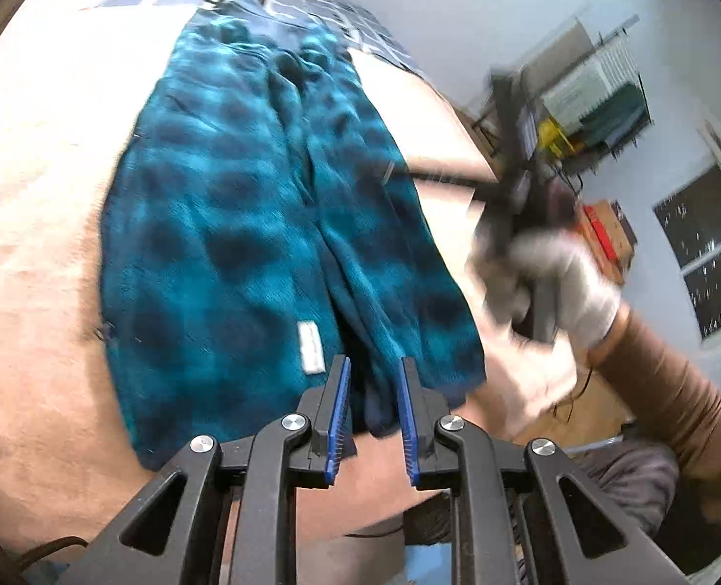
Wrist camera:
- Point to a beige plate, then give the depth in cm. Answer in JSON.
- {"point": null, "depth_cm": null}
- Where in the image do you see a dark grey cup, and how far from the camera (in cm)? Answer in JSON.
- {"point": null, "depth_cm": null}
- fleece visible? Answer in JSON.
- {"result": true}
